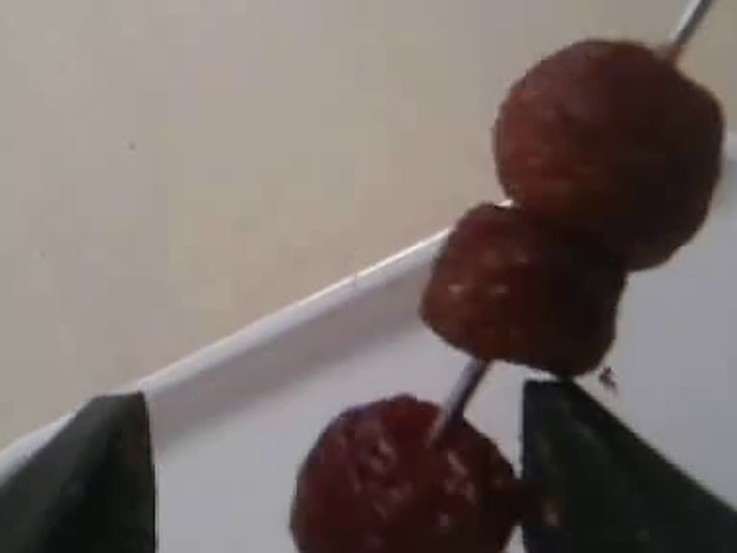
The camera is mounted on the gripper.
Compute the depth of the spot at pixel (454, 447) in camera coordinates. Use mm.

approx. 119 mm

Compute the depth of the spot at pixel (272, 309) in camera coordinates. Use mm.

approx. 284 mm

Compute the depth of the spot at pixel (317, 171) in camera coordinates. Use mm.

approx. 285 mm

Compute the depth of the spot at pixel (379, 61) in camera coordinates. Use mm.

approx. 284 mm

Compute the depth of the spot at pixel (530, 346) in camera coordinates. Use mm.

approx. 114 mm

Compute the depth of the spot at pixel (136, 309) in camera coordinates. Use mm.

approx. 292 mm

